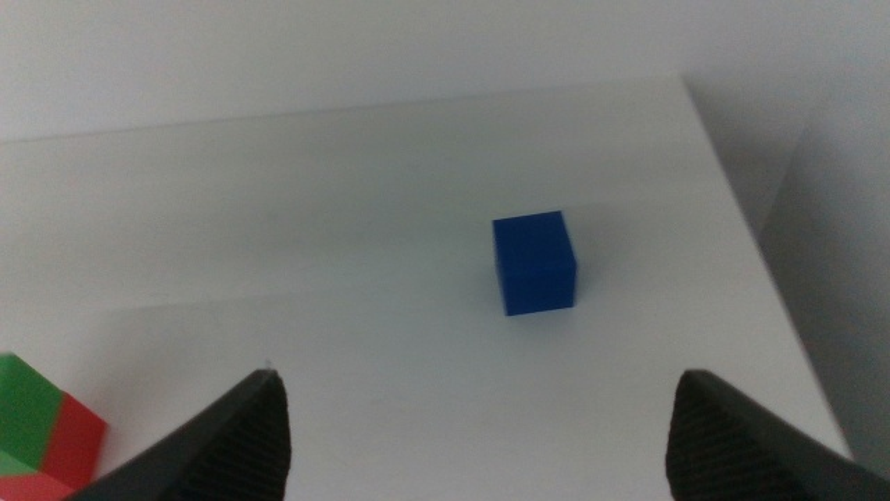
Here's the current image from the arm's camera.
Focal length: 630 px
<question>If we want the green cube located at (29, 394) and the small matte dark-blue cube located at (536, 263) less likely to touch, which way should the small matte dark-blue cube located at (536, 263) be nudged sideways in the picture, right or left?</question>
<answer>Right.</answer>
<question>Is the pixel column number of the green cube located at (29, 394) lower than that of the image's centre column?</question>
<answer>Yes.</answer>
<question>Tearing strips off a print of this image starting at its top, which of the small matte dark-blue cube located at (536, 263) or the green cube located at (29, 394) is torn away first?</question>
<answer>The small matte dark-blue cube.</answer>
